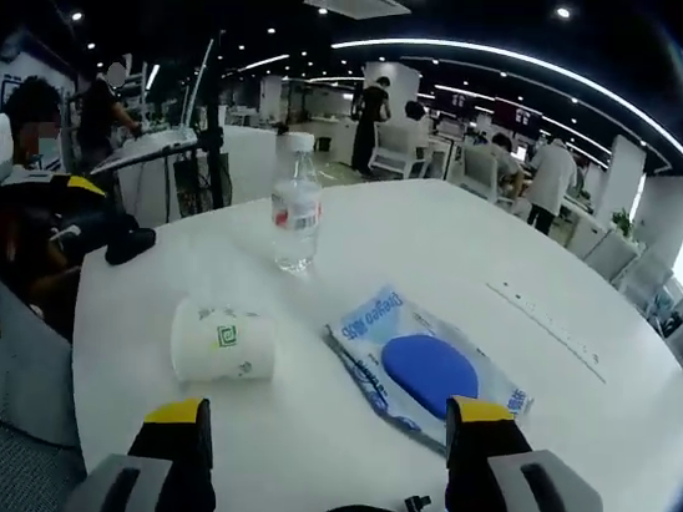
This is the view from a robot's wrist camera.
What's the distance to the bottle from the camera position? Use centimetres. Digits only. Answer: 28.1
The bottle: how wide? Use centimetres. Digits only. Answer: 5.6
